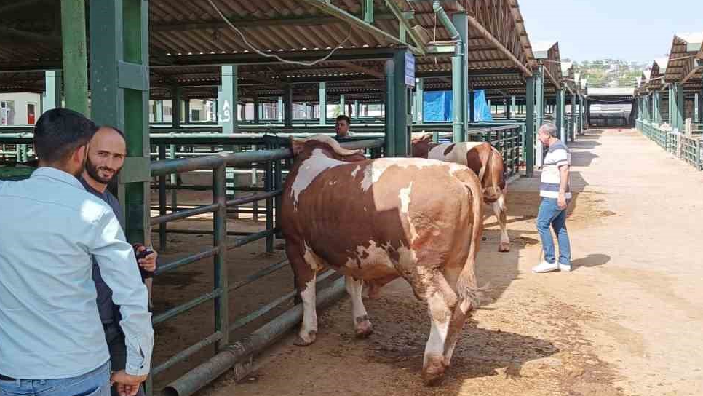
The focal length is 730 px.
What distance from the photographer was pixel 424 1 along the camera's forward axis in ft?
39.5

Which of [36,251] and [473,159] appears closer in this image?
[36,251]

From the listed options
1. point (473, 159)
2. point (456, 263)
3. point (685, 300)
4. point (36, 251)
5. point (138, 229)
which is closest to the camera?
point (36, 251)

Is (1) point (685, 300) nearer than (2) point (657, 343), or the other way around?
(2) point (657, 343)

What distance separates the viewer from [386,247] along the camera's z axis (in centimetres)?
523

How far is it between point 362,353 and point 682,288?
4.03 meters

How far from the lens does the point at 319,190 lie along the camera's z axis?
5.66 meters

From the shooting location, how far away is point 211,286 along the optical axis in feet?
24.5

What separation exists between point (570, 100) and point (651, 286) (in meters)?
41.3

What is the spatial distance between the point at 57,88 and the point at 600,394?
12679 mm

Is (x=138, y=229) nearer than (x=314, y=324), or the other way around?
(x=138, y=229)

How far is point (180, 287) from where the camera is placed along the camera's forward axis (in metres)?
7.57

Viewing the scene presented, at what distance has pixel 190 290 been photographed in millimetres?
7476

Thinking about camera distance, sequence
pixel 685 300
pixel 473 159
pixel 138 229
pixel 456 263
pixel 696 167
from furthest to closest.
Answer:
pixel 696 167 → pixel 473 159 → pixel 685 300 → pixel 456 263 → pixel 138 229

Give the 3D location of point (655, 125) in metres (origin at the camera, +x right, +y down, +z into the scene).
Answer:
(17.15, -4.14, 42.07)

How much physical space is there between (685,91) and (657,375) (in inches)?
1601

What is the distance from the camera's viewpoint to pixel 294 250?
19.3 ft

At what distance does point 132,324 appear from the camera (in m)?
2.36

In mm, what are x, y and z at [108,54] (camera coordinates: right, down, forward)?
(-1225, -723, 3586)

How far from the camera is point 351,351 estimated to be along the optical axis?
222 inches

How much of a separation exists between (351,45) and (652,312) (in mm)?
5162

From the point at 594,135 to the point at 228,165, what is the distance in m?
53.6

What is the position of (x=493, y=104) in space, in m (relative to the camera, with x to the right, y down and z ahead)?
(9.48, -6.32, 49.38)
